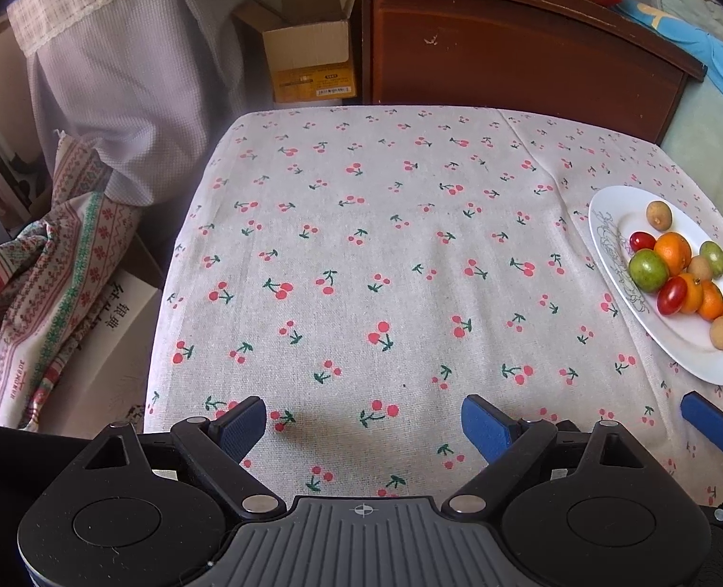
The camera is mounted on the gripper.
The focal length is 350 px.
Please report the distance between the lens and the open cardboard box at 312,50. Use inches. Somewhere near 16.4 in.
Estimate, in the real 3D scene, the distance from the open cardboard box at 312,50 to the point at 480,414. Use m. ~0.507 m
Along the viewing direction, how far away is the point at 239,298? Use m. The camera is 0.202 m from the point at 239,298.
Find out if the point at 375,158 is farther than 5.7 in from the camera yep
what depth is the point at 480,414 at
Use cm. It's about 11.9 cm away.
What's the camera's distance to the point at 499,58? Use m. I'd estimate 0.317 m.
